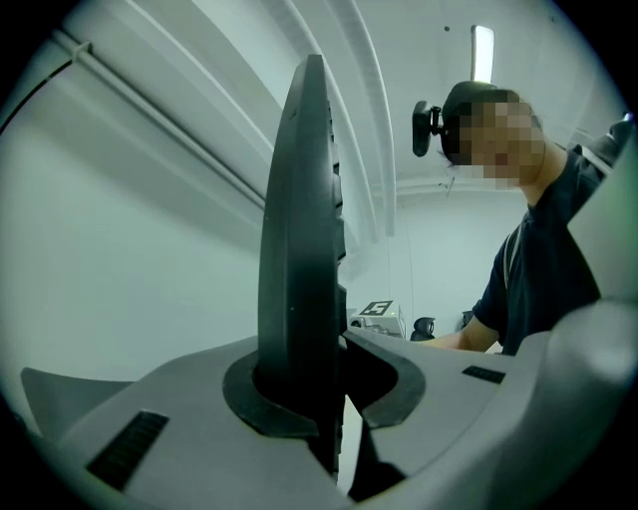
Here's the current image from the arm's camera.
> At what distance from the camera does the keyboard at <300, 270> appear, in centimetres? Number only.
6.2
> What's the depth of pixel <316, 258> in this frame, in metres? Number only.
0.065
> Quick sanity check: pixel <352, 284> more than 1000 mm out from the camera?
yes
